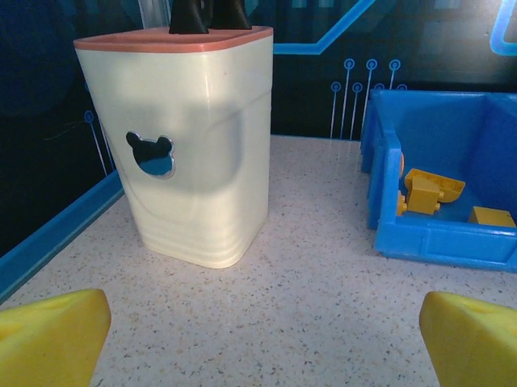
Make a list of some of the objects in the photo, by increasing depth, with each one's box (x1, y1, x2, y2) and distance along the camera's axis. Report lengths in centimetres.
1. white plastic container: [74, 27, 273, 268], 22.5 cm
2. black plastic object: [169, 0, 212, 34], 24.7 cm
3. black plastic object: [211, 0, 251, 30], 27.0 cm
4. yellow toy block: [469, 206, 516, 227], 31.2 cm
5. yellow toy block: [397, 190, 407, 216], 33.5 cm
6. yellow toy block: [407, 176, 443, 214], 35.8 cm
7. yellow toy block: [405, 169, 465, 202], 37.5 cm
8. blue plastic bin: [361, 90, 517, 272], 41.6 cm

